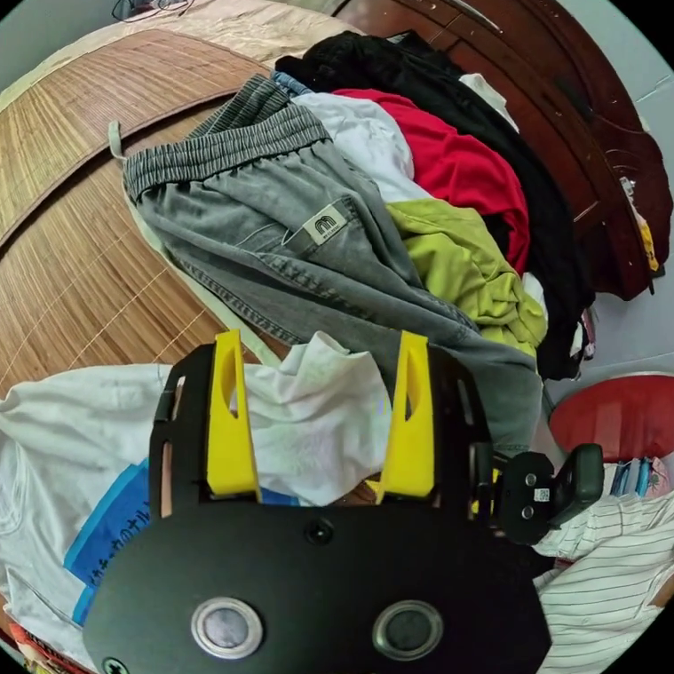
In this image, the depth of the spot at (282, 454) is roughly 28 cm.
Between the spot at (296, 288) and the spot at (496, 434), the one that lies farther from the camera is the spot at (496, 434).
Between the spot at (297, 373) and the spot at (341, 143), the nearer to the camera turns out to be the spot at (297, 373).
The depth of the spot at (121, 405) is 22 cm.
The estimated distance from the spot at (297, 373) to the spot at (113, 476) is 30 cm.
The spot at (113, 476) lies at roughly 22 cm from the camera.
The real-world distance between the spot at (121, 405) and the spot at (282, 454) is approximately 21 cm.
The estimated distance from the spot at (496, 434) to the spot at (341, 143) is 55 cm.
